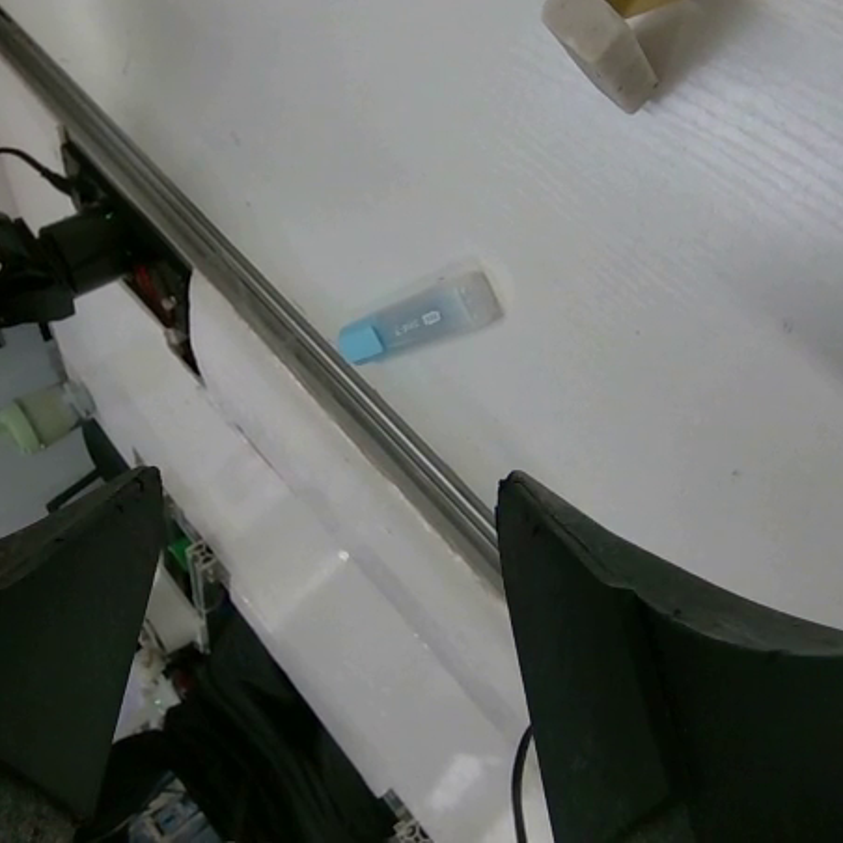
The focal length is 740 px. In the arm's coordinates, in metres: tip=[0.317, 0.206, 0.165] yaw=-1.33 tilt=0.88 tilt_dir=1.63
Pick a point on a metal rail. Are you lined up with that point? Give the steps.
Metal rail: at (373, 424)
Where the gripper would land if lowered straight down: (717, 240)
Offset right in the image ≈ -0.162 m
Offset up in the image ≈ -0.201 m
Image right, in the arm's axes = (cos(yaw), sin(yaw)) = (cos(-1.33), sin(-1.33)) = (0.238, -0.971)
Image up, in the arm's axes = (-sin(yaw), cos(yaw)) = (0.971, 0.238)
Move = offset right · image right + offset up · image up = -0.162 · (0.238, -0.971) + (-0.201) · (0.971, 0.238) = (-0.234, 0.109) m
Goal = tip + move = (0.317, 0.206) + (-0.234, 0.109) = (0.083, 0.315) m
Length of the move = √((-0.234)² + 0.109²) = 0.258 m
Lined up (within 0.02 m)? 0.258 ≥ 0.02, so no
